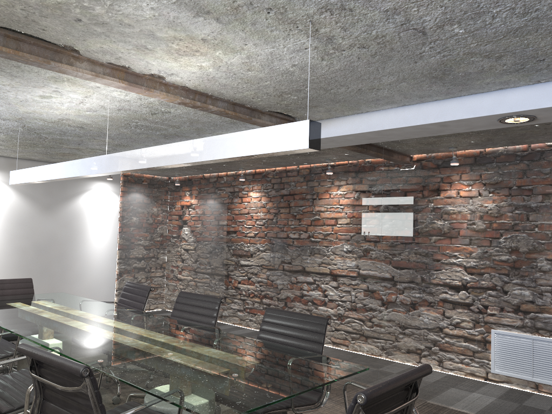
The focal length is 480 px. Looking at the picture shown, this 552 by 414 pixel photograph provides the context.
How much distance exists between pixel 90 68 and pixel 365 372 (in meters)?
3.28

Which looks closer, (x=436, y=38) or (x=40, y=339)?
(x=436, y=38)

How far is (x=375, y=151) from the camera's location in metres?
4.27

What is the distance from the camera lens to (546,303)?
10.8ft

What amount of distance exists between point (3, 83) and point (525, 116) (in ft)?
10.1

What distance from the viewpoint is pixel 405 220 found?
159 inches

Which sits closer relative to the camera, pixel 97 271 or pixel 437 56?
pixel 437 56

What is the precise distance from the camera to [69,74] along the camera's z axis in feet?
7.86

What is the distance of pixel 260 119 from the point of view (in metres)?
3.31

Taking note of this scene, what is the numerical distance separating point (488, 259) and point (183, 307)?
2290mm

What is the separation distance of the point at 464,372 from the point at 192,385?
258 centimetres

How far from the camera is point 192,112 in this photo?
3456mm

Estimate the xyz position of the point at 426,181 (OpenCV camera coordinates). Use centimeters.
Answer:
(124, -21, 393)

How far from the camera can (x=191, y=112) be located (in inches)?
137

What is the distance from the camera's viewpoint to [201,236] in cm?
583

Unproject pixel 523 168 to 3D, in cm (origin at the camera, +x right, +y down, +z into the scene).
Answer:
(178, -27, 344)

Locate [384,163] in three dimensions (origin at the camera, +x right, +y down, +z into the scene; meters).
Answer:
(0.96, -0.38, 4.20)

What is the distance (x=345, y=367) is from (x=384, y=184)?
2.35 metres

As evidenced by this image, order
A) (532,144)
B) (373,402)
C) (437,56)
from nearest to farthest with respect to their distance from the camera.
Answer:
(373,402)
(437,56)
(532,144)

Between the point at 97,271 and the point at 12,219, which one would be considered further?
the point at 97,271

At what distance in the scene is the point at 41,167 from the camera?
3.53 metres

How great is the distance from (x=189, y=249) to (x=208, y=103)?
3.26 meters

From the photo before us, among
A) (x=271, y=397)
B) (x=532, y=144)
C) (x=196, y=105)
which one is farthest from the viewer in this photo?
(x=532, y=144)
